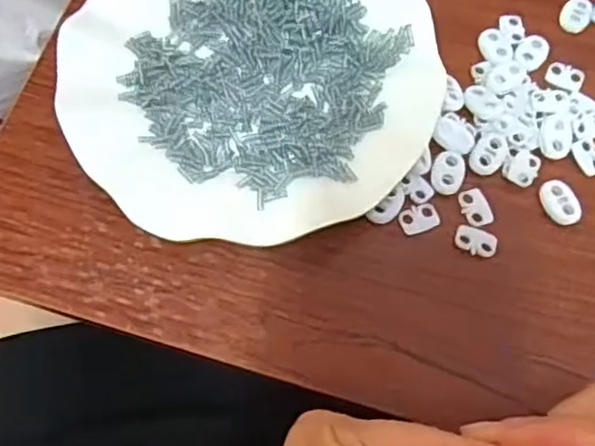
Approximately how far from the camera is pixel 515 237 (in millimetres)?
312

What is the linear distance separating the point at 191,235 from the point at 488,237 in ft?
0.454

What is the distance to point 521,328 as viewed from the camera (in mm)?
298

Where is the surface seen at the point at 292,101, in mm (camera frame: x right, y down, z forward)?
(-3, -62, 326)

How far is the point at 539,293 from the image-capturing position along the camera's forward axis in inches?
11.97

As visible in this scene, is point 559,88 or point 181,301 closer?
point 181,301

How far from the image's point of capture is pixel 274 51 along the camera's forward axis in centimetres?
33.5

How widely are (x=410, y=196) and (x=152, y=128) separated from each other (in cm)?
13.1

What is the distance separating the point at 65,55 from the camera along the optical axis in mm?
315

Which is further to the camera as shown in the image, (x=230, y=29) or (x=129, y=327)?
(x=230, y=29)

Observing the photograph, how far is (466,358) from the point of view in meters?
0.291

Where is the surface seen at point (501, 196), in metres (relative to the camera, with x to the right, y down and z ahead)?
(0.098, -0.013, 0.318)

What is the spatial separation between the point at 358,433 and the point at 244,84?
0.613 ft

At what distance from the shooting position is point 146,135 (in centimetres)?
31.3

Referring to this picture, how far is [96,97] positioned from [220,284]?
0.112m

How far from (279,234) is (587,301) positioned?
14.3cm

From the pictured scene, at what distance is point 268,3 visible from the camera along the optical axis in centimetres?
34.1

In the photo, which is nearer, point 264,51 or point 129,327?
point 129,327

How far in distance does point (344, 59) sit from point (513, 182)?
0.104 meters

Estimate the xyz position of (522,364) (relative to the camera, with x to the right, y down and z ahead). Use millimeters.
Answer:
(98, 62, 292)

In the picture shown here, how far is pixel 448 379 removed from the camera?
0.287 m
